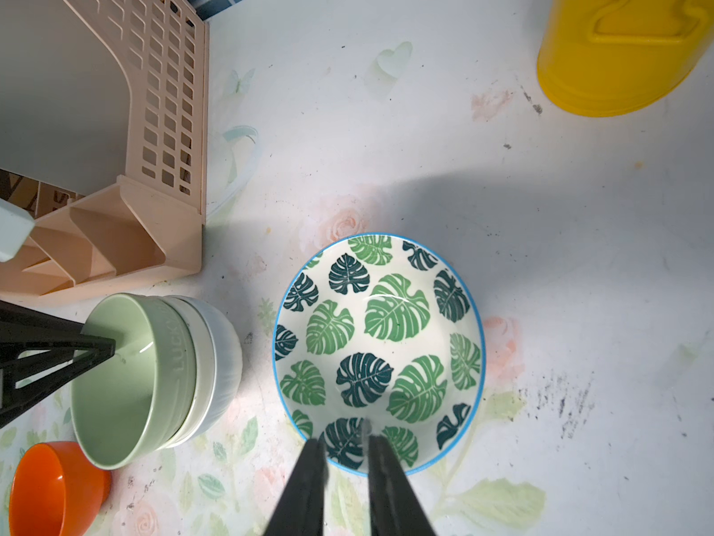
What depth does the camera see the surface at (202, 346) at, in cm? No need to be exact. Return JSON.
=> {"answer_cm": 23}
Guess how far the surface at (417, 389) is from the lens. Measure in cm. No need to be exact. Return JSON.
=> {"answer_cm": 20}
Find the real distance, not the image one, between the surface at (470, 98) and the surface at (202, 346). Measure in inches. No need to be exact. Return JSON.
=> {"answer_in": 12}
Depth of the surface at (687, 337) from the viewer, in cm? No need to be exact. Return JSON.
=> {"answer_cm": 19}
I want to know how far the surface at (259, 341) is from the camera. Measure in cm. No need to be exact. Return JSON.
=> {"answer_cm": 30}
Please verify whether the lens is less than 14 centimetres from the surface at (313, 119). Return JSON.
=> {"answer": false}
